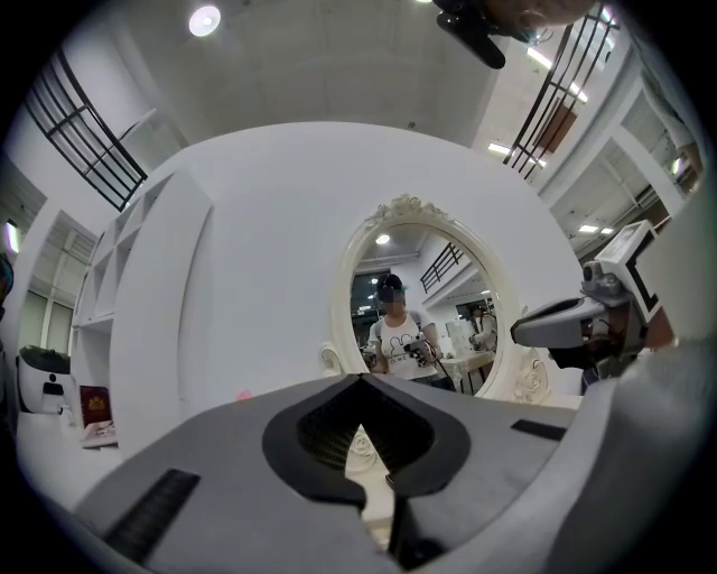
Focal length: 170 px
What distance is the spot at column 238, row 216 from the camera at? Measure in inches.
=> 23.6 in
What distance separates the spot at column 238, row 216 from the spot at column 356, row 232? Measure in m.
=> 0.537 m
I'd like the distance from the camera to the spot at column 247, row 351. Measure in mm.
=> 402 mm
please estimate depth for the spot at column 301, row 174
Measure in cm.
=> 68.2 cm
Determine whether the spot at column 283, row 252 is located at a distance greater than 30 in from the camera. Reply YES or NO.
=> NO
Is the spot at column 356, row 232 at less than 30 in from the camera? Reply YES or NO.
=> YES
